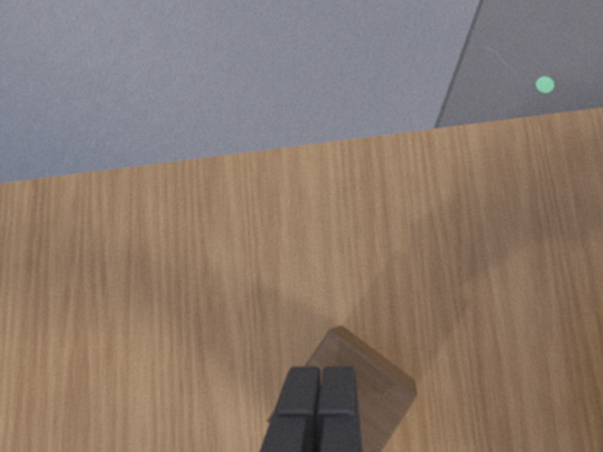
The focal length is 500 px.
Operator: In the wrist view, how should the gripper be shifted to sit in line with the spot at x=593, y=149?
Robot: The offset is 0.109 m to the right and 0.068 m up.
Operator: Align with the spot at x=452, y=362: left or right?
Robot: I'm going with right.
Operator: Estimate how much forward motion is left before the fingertips come level with the cube.
Robot: That'd be 0.017 m.
